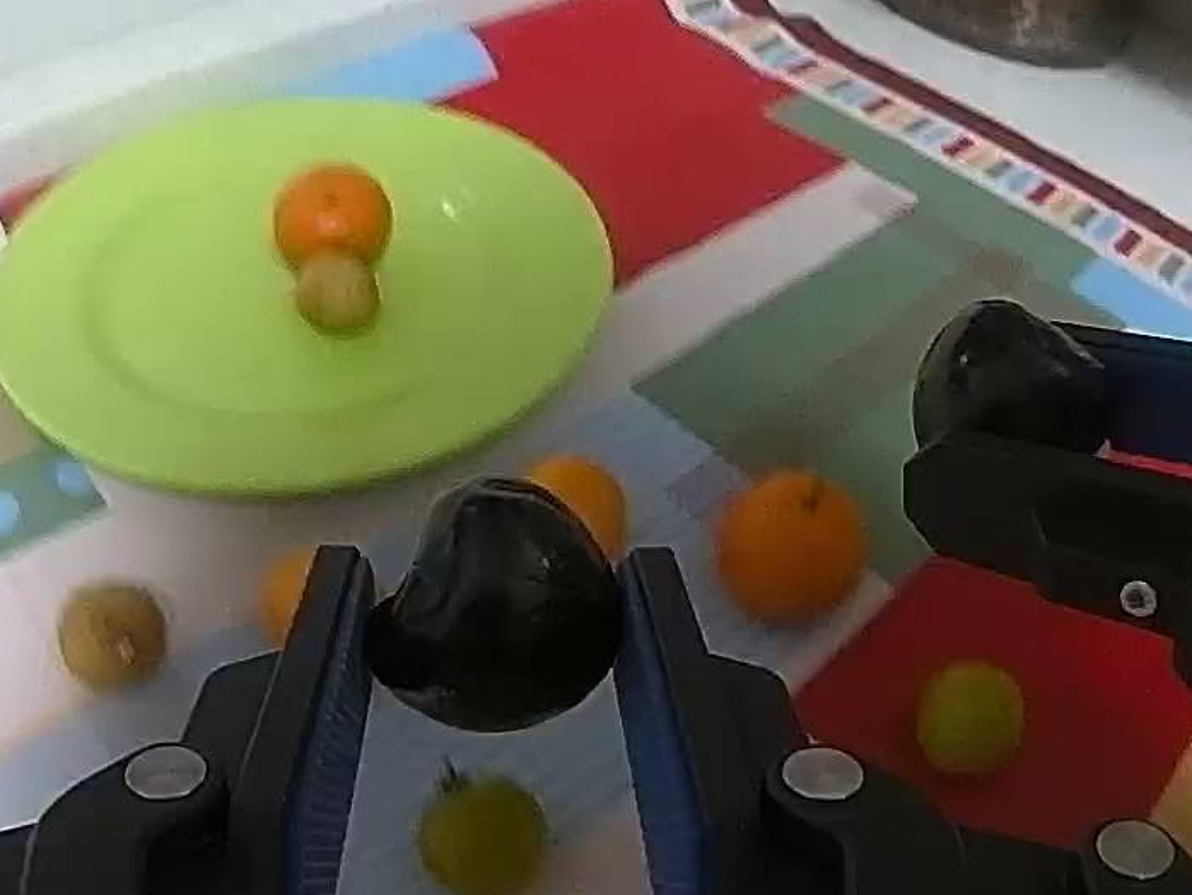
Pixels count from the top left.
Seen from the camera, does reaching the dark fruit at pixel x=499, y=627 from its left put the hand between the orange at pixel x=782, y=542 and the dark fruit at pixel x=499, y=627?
no
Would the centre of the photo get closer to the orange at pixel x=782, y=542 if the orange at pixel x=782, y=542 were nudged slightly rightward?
no
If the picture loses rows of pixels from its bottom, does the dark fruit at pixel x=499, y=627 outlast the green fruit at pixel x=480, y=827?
yes
